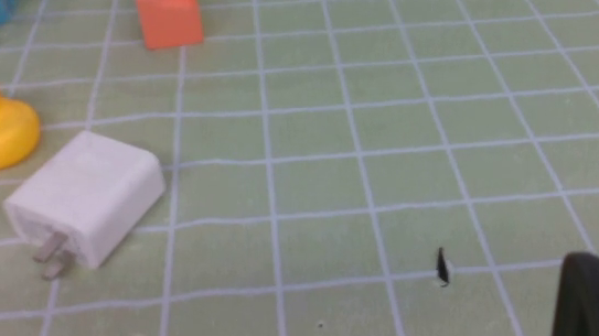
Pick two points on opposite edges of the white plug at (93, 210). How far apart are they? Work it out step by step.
Real size ≈ 5.2 cm
Edge pixels: (48, 160), (121, 240)
Size in pixels = √((121 − 48)² + (240 − 160)²) = 108 px
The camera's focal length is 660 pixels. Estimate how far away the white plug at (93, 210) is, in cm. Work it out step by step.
Distance = focal length × real size / size in pixels = 660 × 5.2 / 108 = 31.8 cm
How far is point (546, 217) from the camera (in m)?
0.333
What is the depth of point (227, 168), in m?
0.355
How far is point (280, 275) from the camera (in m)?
0.303
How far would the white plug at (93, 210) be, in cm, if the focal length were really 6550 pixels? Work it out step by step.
Distance = focal length × real size / size in pixels = 6550 × 5.2 / 108 = 315.4 cm
